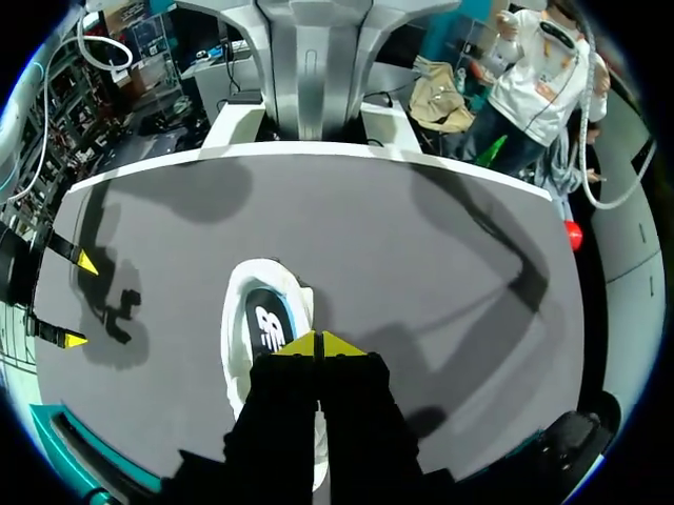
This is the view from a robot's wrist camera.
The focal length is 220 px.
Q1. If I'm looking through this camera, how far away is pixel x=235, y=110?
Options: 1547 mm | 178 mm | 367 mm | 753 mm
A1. 753 mm

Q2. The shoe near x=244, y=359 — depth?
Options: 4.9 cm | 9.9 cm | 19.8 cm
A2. 19.8 cm

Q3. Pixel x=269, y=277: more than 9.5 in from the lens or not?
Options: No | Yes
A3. No

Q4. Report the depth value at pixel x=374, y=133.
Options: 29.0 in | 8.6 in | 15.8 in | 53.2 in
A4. 29.0 in

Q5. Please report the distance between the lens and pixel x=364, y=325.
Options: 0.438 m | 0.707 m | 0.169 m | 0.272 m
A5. 0.272 m

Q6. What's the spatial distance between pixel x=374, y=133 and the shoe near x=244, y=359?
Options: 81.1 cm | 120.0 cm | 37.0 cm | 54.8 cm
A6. 81.1 cm

